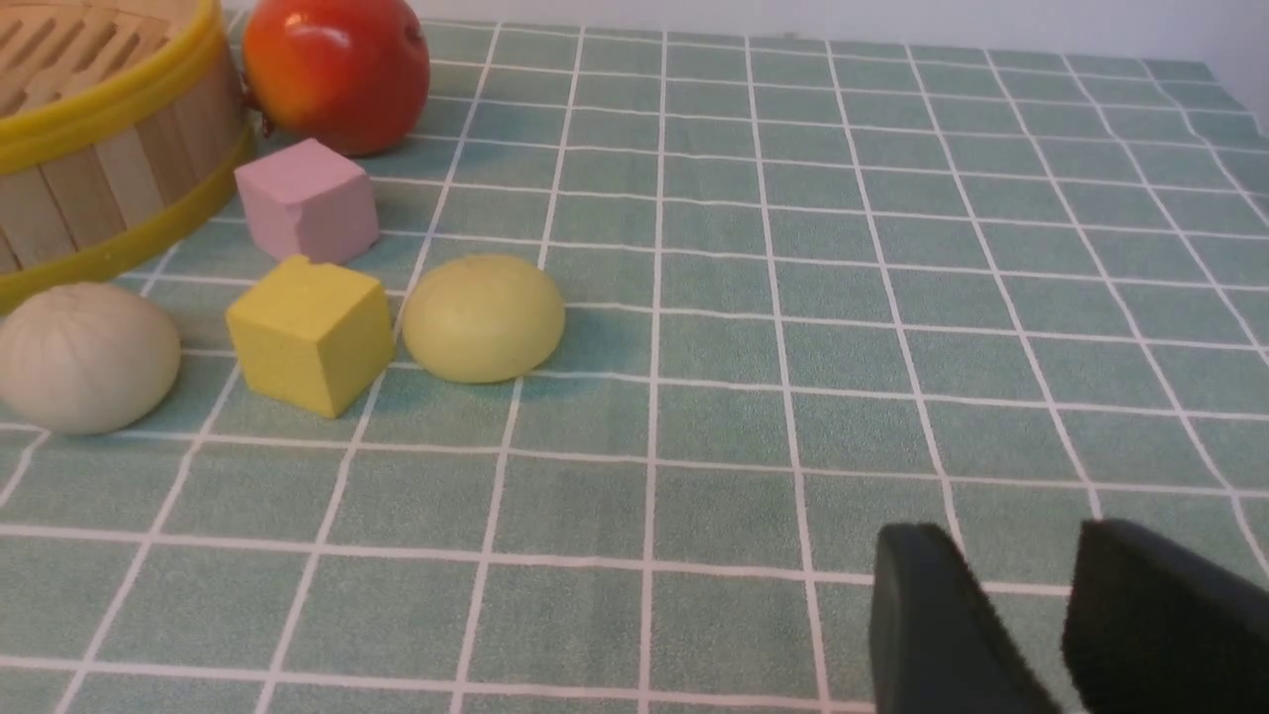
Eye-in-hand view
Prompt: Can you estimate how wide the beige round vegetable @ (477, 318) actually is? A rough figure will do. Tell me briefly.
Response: Something like 55 mm.

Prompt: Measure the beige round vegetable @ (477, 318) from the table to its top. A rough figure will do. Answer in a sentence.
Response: Its top is 37 mm up.

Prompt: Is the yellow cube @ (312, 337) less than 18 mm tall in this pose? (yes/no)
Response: no

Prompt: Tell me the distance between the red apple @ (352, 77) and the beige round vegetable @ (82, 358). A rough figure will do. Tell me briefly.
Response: Roughly 167 mm in a straight line.

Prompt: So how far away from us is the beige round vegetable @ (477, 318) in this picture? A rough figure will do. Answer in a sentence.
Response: I'd estimate 299 mm.

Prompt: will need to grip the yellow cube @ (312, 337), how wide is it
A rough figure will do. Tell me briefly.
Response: roughly 54 mm

